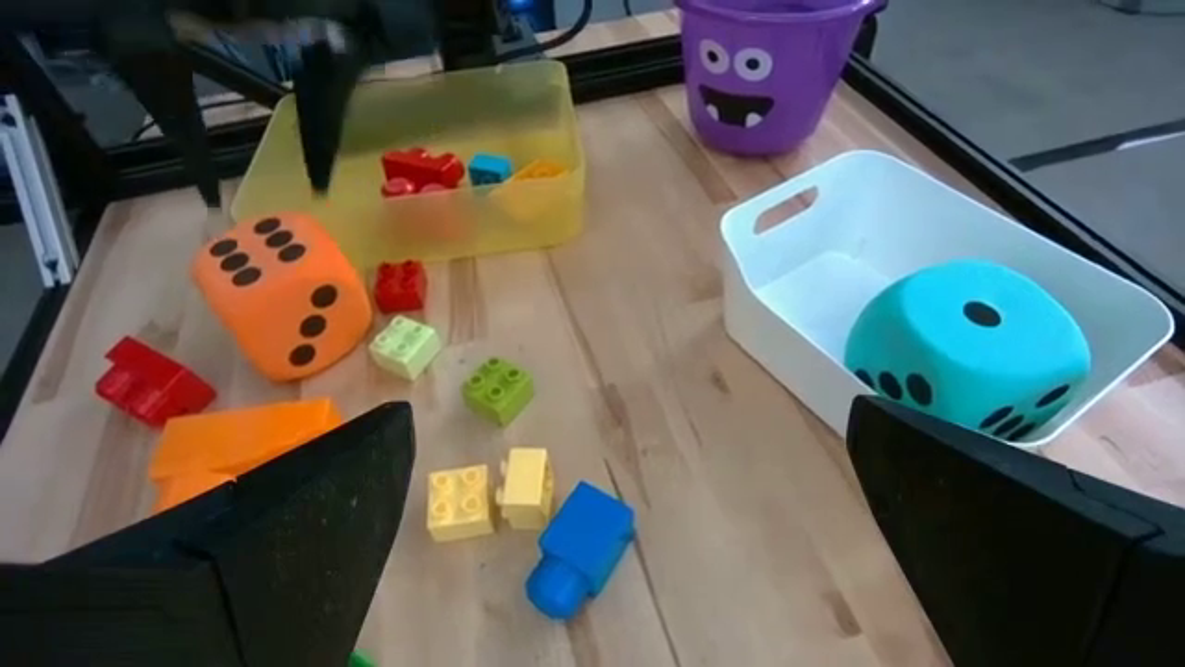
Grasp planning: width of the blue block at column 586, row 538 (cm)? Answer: Just about 3.7 centimeters.
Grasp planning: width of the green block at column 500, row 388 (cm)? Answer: Just about 3.6 centimeters.
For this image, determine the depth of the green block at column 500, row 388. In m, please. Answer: About 0.359 meters.
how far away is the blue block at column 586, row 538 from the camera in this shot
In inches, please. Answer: Maybe 11.2 inches.
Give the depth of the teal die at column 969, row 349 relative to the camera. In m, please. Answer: Estimated at 0.275 meters.
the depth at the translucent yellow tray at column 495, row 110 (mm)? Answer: Looks like 573 millimeters.
